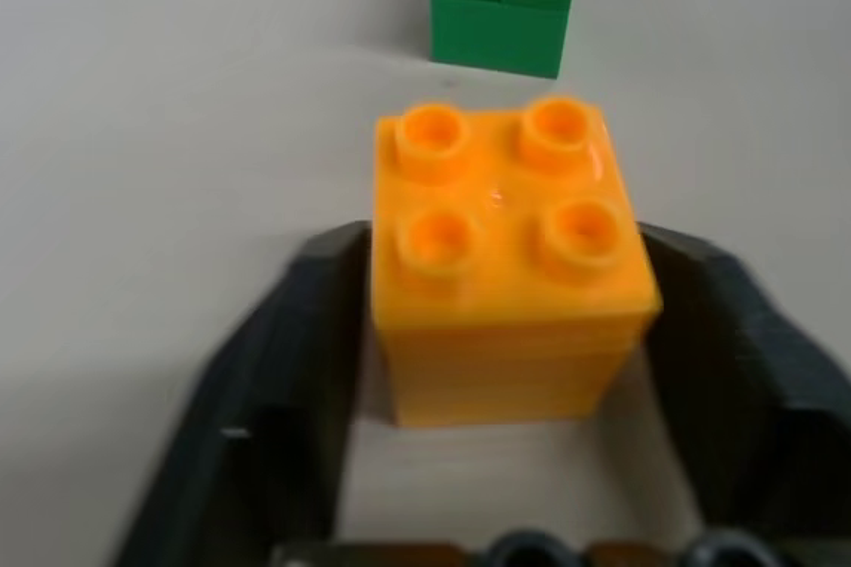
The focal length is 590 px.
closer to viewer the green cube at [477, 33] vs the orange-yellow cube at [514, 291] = orange-yellow cube
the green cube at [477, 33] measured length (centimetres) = 3
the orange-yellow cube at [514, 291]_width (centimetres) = 3
